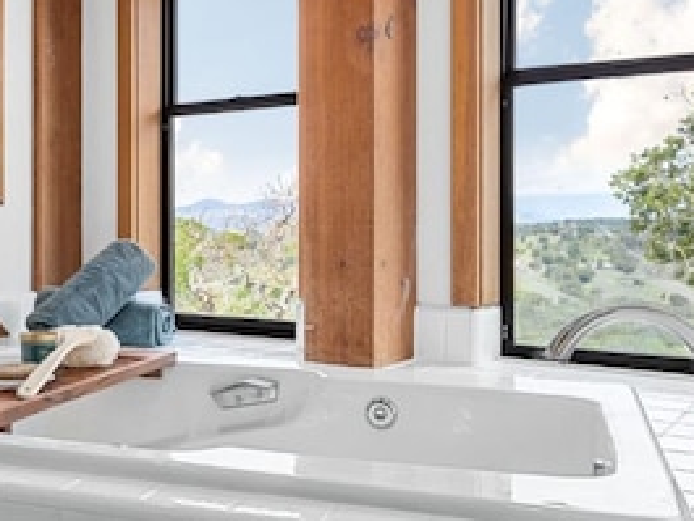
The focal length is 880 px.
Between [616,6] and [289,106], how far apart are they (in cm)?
95

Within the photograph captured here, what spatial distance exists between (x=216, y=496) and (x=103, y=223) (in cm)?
192

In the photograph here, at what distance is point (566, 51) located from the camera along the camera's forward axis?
7.83ft

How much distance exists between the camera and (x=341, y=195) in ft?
7.47

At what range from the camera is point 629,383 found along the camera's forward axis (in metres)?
2.18

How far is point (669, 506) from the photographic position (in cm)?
120

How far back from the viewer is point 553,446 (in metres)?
1.92

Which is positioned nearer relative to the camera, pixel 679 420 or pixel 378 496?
pixel 378 496

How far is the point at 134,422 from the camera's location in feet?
6.88

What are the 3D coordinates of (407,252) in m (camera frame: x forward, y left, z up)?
(2.40, -0.15, 0.02)

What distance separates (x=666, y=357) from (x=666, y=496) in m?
1.14

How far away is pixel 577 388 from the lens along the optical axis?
2018mm

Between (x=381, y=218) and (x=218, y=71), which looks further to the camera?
(x=218, y=71)

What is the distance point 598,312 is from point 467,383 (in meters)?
0.59

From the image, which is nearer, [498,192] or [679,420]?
[679,420]

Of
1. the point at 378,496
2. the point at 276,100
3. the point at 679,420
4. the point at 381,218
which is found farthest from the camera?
the point at 276,100

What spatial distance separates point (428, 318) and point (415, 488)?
48.3 inches

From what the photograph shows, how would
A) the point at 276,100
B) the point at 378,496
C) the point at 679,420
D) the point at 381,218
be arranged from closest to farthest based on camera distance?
the point at 378,496 < the point at 679,420 < the point at 381,218 < the point at 276,100

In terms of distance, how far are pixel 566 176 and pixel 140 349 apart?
3.90 feet

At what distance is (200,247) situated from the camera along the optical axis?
9.58ft

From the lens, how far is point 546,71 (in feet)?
7.85

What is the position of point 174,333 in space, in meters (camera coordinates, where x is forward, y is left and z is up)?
(2.63, 0.52, -0.22)

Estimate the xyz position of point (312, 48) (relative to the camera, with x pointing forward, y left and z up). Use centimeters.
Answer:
(230, 9, 55)
